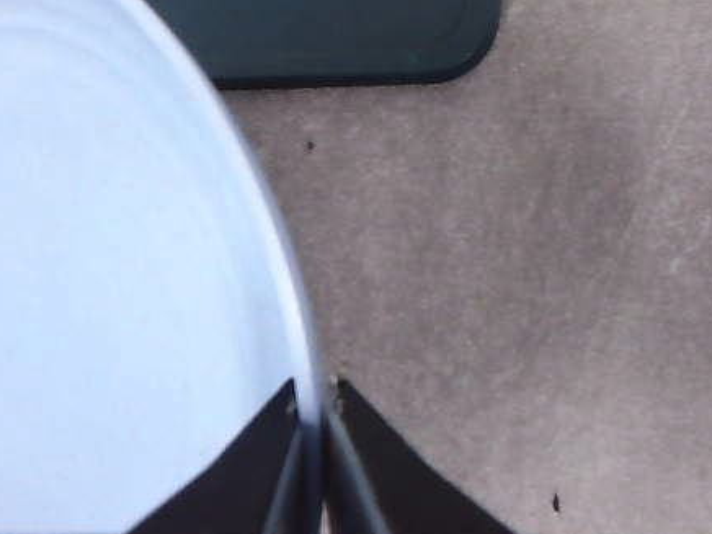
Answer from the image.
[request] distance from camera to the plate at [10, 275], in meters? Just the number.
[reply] 0.181
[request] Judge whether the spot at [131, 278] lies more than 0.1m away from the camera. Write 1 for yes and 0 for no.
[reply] 1
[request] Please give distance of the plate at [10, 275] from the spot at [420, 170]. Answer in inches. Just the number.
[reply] 6.3
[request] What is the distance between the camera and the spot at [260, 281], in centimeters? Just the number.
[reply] 14.4
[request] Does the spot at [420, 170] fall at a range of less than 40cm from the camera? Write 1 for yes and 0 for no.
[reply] 1
